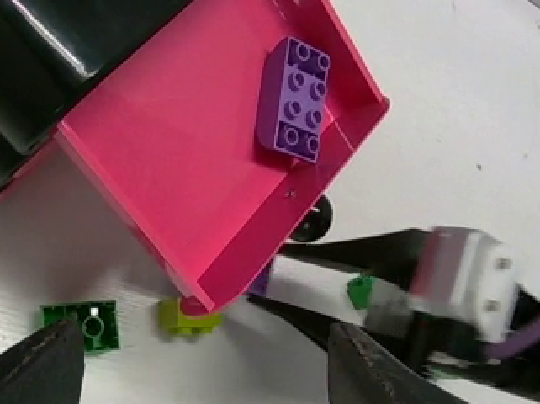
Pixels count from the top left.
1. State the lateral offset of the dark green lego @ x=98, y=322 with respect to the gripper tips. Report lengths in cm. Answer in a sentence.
Seen from the wrist camera, the dark green lego @ x=98, y=322 is offset from the fingertips by 8 cm left.
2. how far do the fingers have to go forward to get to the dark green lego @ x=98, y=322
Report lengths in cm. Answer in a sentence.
The gripper's remaining advance to be level with the dark green lego @ x=98, y=322 is 15 cm.
